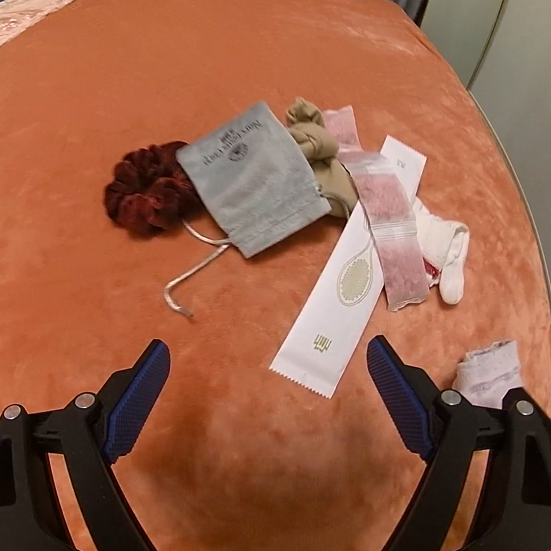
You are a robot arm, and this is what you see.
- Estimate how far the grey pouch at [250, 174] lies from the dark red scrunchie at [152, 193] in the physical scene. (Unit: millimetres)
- Best guess: 72 millimetres.
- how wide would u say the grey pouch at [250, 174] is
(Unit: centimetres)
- Roughly 7.5 centimetres.
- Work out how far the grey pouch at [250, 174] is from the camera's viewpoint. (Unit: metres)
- Roughly 0.188 metres.
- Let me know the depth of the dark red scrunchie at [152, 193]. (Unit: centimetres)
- I'd say 19.1 centimetres.
